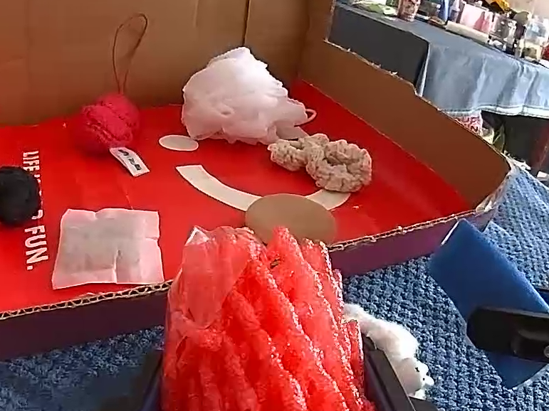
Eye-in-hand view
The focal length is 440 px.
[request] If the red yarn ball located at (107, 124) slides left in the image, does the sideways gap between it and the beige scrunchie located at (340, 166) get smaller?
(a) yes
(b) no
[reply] b
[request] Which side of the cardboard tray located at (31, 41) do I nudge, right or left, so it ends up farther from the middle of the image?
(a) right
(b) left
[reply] a
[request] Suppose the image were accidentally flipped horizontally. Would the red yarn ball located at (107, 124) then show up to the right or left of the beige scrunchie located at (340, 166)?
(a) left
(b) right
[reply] b
